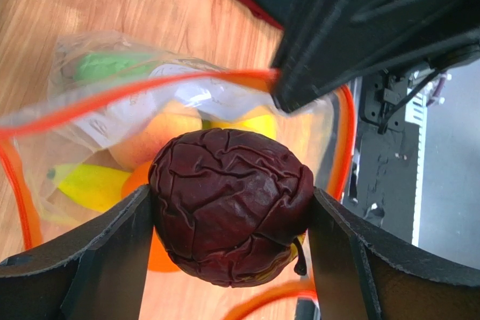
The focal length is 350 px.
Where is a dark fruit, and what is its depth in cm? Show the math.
Pixel: (230, 180)
Edge pixels: (226, 286), (232, 129)
Apparent size = √((232 - 226)² + (286 - 129)²) = 157 px
Actual size ≈ 5.8 cm
Distance = focal length × actual size / apparent size = 350 × 5.8 / 157 = 12.9 cm
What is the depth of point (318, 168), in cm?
40.6
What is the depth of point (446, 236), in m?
0.473
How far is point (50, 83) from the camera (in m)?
0.304
